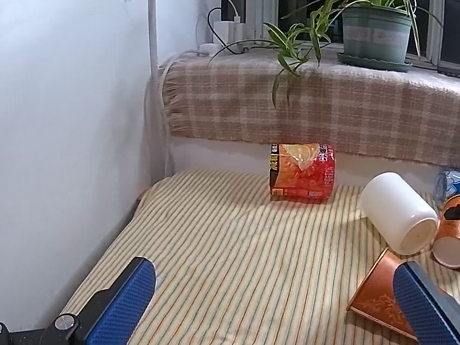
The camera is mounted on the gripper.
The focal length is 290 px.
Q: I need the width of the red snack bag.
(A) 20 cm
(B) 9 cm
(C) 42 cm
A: B
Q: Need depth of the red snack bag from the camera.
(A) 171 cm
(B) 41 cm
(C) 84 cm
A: B
